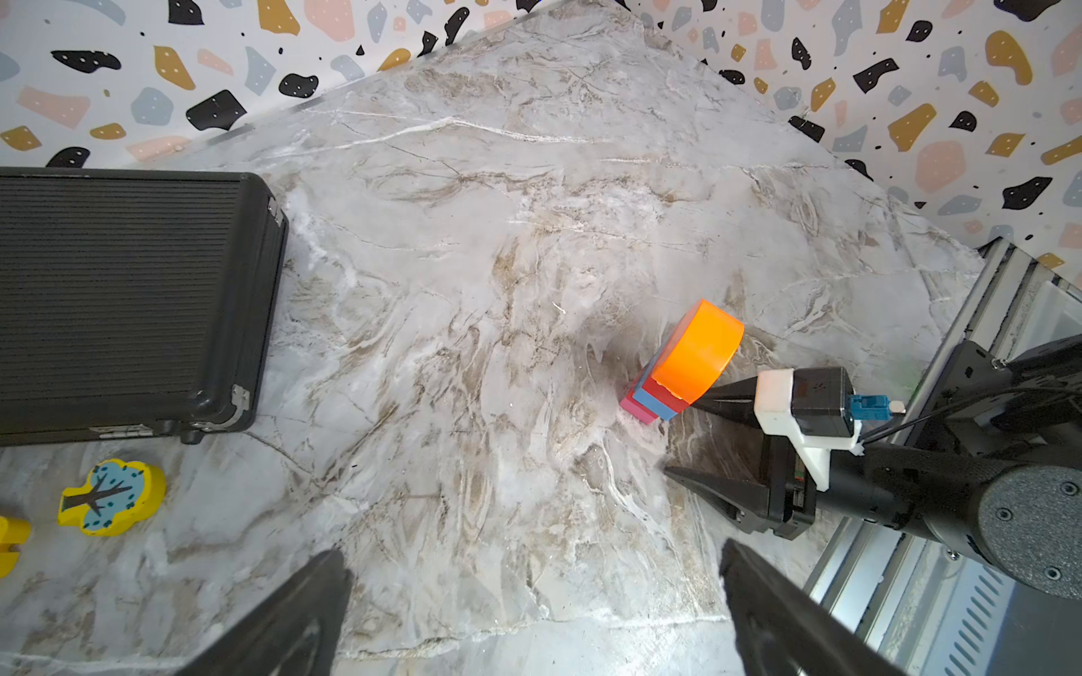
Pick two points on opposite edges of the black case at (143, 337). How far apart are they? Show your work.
Physical span: about 20.7 cm
Edges: (143, 171), (143, 436)
Span in the image = 436 - 171 = 265 px
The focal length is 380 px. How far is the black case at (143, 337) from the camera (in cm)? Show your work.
Depth = focal length * physical span / span in the image = 380 * 20.7 / 265 = 29.7 cm
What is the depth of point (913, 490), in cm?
25.3
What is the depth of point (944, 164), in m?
0.519
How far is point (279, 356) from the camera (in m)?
0.339
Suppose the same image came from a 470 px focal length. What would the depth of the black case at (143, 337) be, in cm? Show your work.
Depth = focal length * physical span / span in the image = 470 * 20.7 / 265 = 36.7 cm
